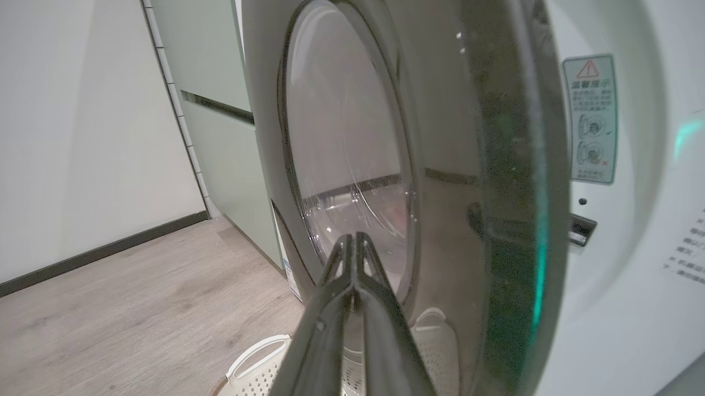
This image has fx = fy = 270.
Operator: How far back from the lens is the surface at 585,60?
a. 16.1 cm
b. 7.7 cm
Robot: a
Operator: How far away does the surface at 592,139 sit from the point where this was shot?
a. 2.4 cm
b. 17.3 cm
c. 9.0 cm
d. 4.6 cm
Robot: b
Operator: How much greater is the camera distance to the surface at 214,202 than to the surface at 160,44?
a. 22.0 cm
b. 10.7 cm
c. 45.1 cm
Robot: a
